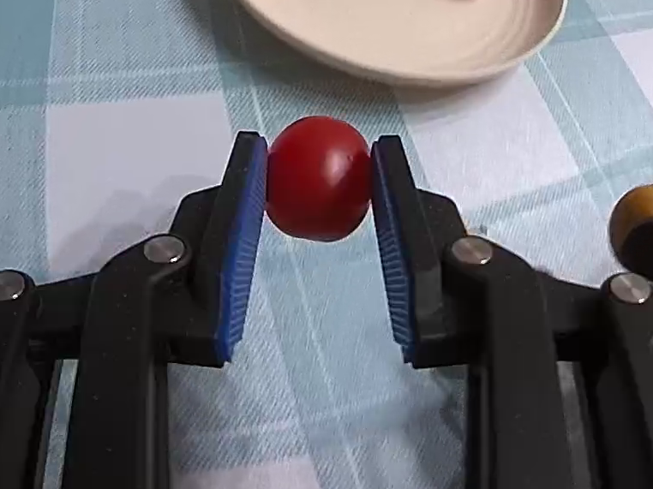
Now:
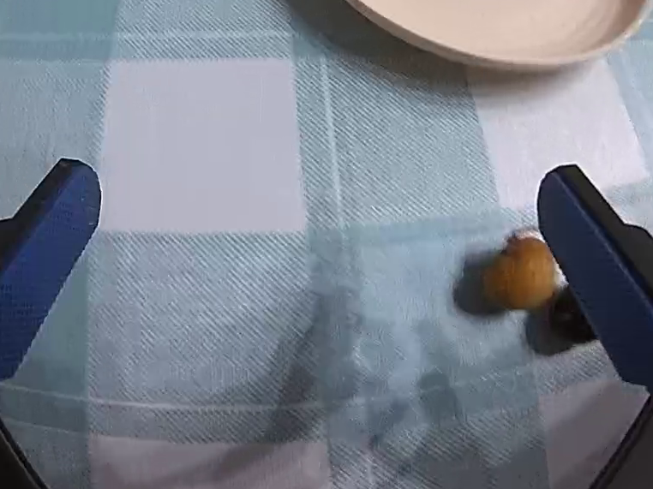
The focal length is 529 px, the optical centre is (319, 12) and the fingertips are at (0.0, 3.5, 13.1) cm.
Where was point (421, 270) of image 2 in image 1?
[373, 283]
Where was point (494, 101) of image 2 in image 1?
[422, 115]
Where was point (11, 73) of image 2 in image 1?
out of view
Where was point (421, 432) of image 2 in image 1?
[399, 436]
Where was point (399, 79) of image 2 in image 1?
[329, 102]
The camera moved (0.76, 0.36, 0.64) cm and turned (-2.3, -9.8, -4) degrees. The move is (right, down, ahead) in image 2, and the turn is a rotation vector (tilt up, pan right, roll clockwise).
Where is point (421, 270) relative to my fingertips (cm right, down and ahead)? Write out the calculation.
In image 1: (373, 283)
Lens distortion: too large to triangulate
Depth by eye ≈ 18.8 cm
Right of the camera ≈ 4.0 cm
Down from the camera ≈ 10.2 cm
From the fingertips = (right, down, depth) - fingertips = (4.0, 10.2, 18.8) - (0.0, 3.5, 13.1) = (4.0, 6.7, 5.7) cm
Would the fingertips close on that exact spot? no
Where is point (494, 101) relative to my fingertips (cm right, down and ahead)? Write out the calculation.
In image 1: (422, 115)
Lens distortion: too large to triangulate
Depth by eye ≈ 23.9 cm
Right of the camera ≈ 8.3 cm
Down from the camera ≈ 4.2 cm
From the fingertips = (right, down, depth) - fingertips = (8.3, 4.2, 23.9) - (0.0, 3.5, 13.1) = (8.3, 0.7, 10.8) cm
Would the fingertips close on that exact spot? no
